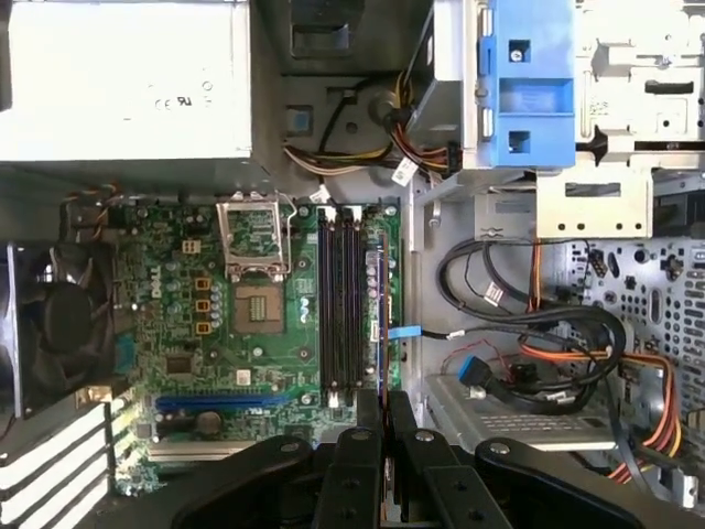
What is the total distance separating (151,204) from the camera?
14.09 inches

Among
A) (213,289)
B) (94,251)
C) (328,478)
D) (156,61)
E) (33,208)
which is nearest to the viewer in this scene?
(328,478)

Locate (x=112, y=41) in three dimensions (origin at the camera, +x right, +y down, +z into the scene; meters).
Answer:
(-0.119, -0.112, 0.212)

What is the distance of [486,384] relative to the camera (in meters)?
0.317

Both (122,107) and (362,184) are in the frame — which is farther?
(362,184)

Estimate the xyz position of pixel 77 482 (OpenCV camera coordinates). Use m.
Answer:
(-0.206, 0.158, 0.321)

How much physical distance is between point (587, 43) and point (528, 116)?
55 mm

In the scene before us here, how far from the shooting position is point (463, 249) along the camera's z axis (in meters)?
0.368

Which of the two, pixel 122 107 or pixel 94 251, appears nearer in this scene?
pixel 122 107

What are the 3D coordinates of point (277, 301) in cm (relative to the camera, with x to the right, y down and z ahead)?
(-6.3, 2.6, 36.0)

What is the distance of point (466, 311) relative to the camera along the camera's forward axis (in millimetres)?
368

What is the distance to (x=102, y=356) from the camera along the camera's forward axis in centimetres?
29.7

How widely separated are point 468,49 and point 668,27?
0.105m

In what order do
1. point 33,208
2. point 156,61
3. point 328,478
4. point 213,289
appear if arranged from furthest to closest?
1. point 213,289
2. point 33,208
3. point 156,61
4. point 328,478

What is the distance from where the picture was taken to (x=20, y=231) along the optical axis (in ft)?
0.829

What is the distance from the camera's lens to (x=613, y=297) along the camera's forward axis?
1.052ft

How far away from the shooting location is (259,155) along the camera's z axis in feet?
0.779

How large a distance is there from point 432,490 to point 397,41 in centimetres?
27.9

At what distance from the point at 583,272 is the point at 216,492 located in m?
0.352

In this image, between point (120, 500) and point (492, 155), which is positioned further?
point (120, 500)

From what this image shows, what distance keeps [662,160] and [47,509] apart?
1.406ft

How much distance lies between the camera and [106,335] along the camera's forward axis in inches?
11.92

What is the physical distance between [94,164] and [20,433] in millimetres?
173
